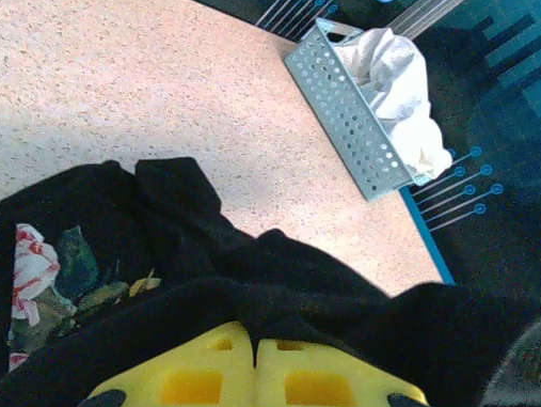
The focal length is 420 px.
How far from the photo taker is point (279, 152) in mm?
541

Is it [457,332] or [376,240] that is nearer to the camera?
[457,332]

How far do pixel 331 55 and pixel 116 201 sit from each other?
1.462 ft

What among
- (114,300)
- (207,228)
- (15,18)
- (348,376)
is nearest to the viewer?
(348,376)

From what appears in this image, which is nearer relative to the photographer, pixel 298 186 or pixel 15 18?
pixel 15 18

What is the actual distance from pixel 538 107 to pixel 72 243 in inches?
28.14

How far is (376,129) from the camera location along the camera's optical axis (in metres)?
0.61

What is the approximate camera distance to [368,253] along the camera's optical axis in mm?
581

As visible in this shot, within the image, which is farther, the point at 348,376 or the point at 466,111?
the point at 466,111

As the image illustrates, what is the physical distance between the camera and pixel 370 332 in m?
0.10

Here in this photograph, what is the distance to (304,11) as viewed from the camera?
68.0 centimetres

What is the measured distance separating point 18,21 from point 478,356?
418mm

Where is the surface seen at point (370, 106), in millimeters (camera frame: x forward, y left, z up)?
(656, -157, 152)

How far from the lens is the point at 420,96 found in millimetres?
656

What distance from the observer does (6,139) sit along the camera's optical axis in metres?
0.30

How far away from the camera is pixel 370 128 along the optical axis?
610 millimetres

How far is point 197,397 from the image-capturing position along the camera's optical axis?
0.07m

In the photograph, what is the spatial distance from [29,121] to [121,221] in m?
0.12

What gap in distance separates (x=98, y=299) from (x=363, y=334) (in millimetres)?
178

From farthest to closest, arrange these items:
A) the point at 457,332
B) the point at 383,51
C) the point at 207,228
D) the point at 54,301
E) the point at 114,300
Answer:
the point at 383,51
the point at 207,228
the point at 114,300
the point at 54,301
the point at 457,332

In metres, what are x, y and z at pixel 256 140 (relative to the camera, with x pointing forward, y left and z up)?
(0.519, 0.018, 0.079)

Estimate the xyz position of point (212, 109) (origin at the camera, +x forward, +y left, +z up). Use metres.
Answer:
(0.487, 0.068, 0.111)

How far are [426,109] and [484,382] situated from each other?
0.63m
